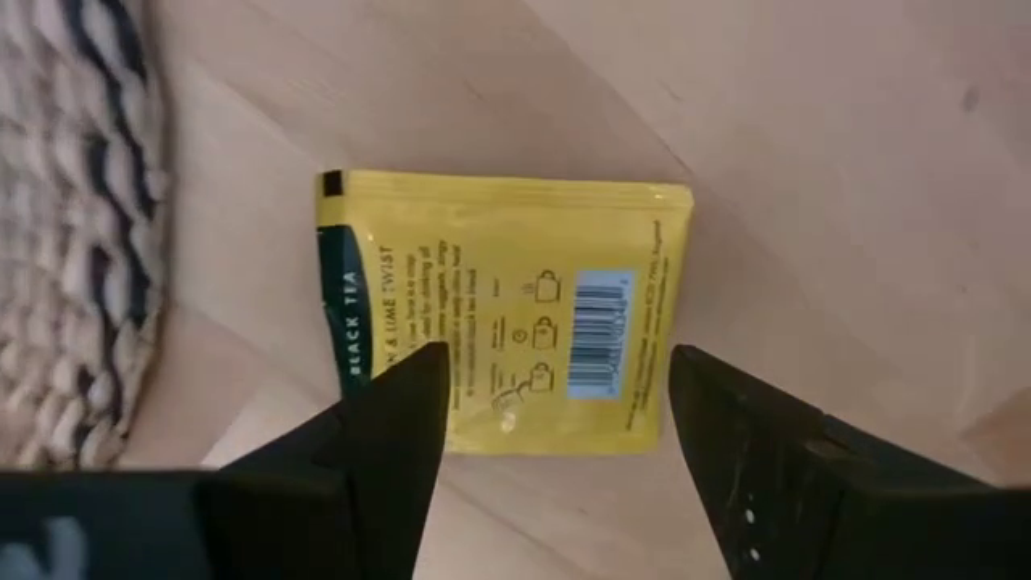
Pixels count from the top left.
In reality, the yellow sachet is 3 in wide.
A straight line from the mat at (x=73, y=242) to the yellow sachet at (x=513, y=308) would be 4 in long.
